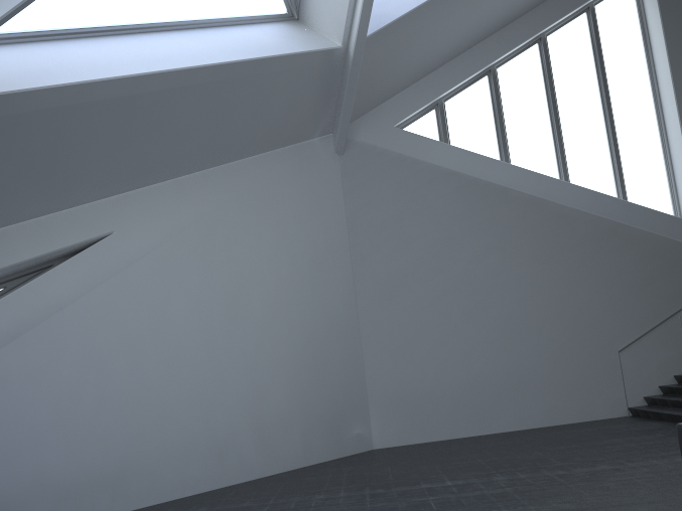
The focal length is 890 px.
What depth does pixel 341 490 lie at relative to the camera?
1120 centimetres

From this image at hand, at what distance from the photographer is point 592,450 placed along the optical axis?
1270 centimetres

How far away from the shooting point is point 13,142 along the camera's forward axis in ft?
32.9

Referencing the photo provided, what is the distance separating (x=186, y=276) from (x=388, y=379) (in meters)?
5.30

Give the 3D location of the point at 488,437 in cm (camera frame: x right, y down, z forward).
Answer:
(267, 331, 1652)

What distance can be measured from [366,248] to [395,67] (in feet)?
11.5

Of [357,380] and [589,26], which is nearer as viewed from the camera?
[357,380]

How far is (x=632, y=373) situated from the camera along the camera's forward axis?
1805 cm

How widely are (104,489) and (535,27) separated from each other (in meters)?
12.9

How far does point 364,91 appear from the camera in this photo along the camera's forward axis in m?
16.9

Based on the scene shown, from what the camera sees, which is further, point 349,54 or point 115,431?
point 349,54

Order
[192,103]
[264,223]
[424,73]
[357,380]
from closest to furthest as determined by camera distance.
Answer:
1. [192,103]
2. [264,223]
3. [357,380]
4. [424,73]

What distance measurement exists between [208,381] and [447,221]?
21.6ft

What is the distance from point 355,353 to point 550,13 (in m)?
8.41

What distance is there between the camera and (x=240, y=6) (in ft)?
46.2

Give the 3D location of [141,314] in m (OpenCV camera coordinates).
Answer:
(-2.71, 0.80, 12.06)

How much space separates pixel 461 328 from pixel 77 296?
8.36 metres

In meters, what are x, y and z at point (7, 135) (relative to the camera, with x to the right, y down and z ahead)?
(-3.75, -1.35, 9.87)

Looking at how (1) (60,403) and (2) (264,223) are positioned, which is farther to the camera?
(2) (264,223)

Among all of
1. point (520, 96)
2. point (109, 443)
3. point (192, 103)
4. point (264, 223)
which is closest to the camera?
point (109, 443)

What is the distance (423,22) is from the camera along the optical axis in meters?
16.5

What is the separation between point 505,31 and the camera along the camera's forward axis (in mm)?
18551

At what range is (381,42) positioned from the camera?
52.9ft
